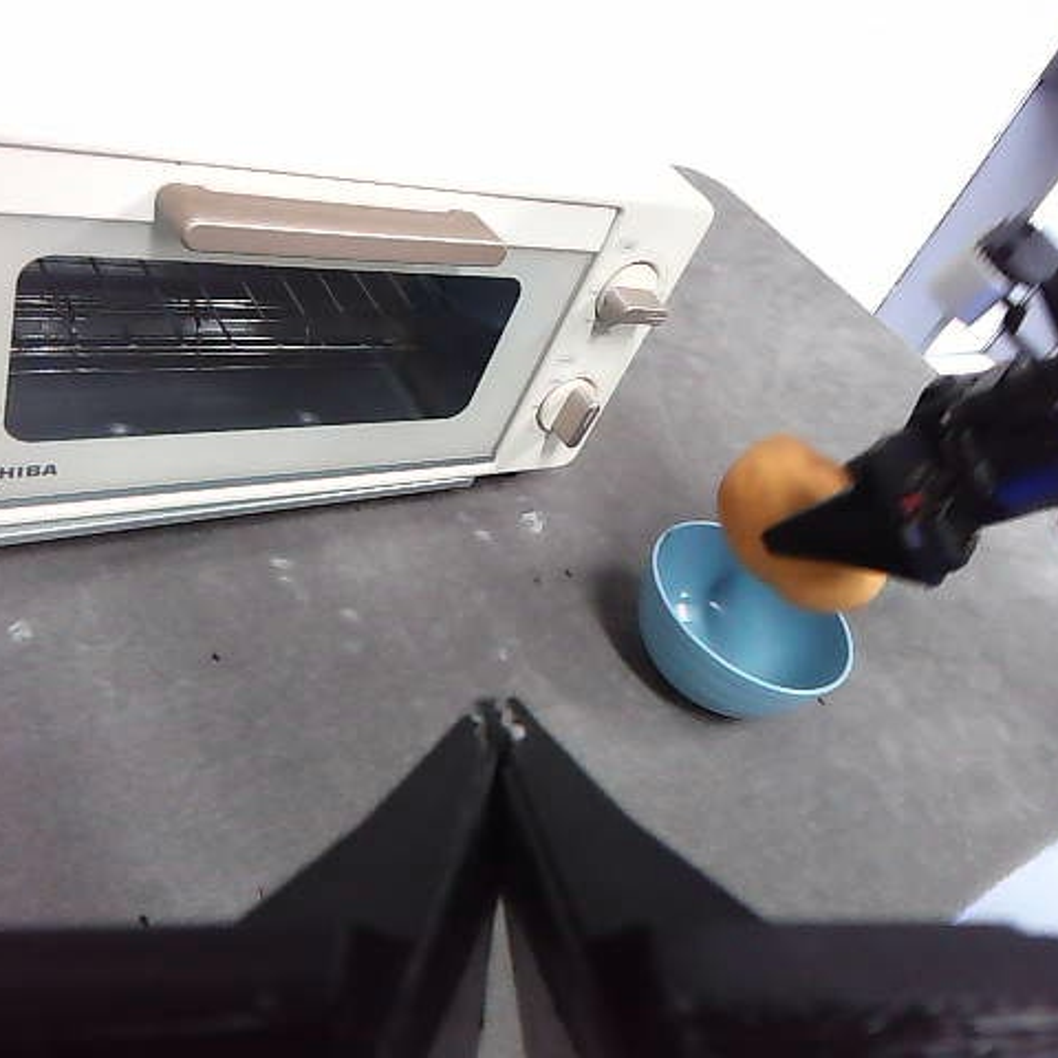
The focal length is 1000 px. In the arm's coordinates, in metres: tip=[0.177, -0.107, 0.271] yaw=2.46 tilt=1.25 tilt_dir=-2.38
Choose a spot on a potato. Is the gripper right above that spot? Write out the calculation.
Potato: pixel (763, 486)
Going straight down, the gripper lands: below the picture
Gap right in the picture ≈ 0.189 m
Gap up in the picture ≈ 0.310 m
Picture right, in the arm's axes = (cos(yaw), sin(yaw)) = (cos(2.46), sin(2.46)) = (-0.777, 0.630)
Picture up, in the arm's axes = (-sin(yaw), cos(yaw)) = (-0.630, -0.777)
Move = gap right × picture right + gap up × picture up = 0.189 × (-0.777, 0.630) + 0.310 × (-0.630, -0.777) = (-0.342, -0.122) m
Target = tip + move = (0.177, -0.107) + (-0.342, -0.122) = (-0.165, -0.229) m
Length of the move = √((-0.342)² + (-0.122)²) = 0.363 m
Lined up (within 0.02 m)? 0.363 ≥ 0.02, so no
